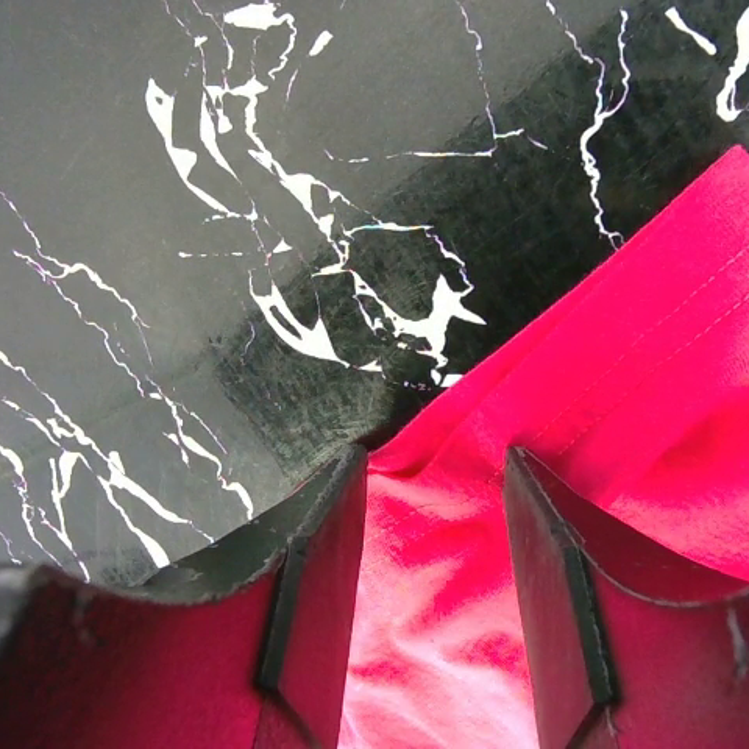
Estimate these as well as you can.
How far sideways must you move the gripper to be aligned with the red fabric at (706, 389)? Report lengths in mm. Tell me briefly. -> 59 mm to the right, approximately.
